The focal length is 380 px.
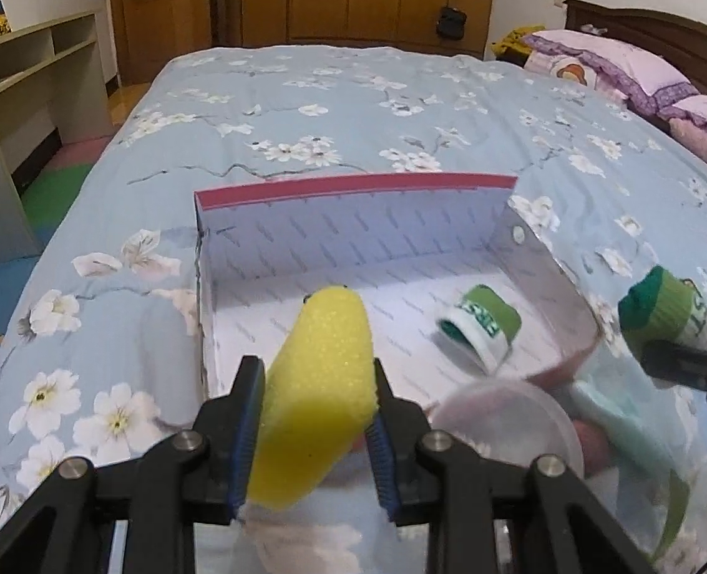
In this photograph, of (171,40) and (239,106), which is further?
(171,40)

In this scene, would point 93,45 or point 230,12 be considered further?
point 230,12

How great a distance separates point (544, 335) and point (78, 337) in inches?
15.39

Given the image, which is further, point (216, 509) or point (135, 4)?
point (135, 4)

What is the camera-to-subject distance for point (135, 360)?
23.9 cm

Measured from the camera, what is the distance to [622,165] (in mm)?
673

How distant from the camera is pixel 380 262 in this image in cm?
34.9

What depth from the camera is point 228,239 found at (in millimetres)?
281

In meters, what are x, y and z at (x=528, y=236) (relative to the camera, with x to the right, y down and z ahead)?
(0.162, -0.044, 0.324)

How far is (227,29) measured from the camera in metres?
2.386

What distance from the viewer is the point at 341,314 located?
115 millimetres

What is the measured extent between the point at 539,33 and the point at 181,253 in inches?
69.32

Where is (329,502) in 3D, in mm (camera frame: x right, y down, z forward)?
(-10, 126, 198)

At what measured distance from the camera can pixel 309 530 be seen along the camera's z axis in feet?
0.609

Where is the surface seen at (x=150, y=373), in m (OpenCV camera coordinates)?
(-0.140, 0.062, 0.235)

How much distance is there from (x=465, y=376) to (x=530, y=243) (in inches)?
5.54

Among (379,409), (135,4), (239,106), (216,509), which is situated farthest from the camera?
(135,4)

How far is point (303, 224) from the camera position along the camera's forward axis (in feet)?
0.966

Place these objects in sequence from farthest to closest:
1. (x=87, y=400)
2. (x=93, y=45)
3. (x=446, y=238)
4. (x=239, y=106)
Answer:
1. (x=93, y=45)
2. (x=239, y=106)
3. (x=446, y=238)
4. (x=87, y=400)

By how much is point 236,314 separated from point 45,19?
235.2 centimetres

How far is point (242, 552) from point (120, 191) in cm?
42.2

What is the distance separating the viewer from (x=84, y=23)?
118.7 centimetres

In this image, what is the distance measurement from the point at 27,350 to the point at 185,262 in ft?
0.549
